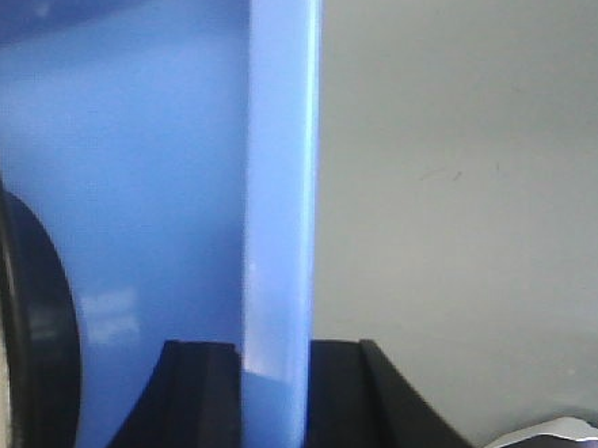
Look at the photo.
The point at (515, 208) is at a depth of 99.4 cm.
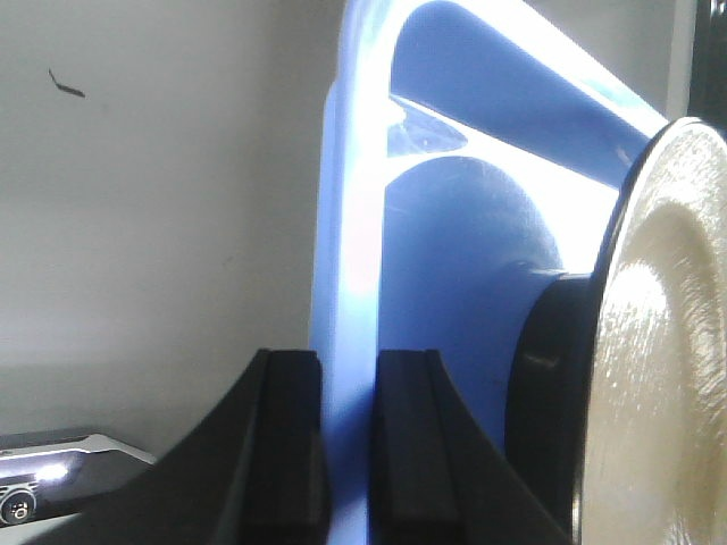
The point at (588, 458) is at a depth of 20.1 cm.
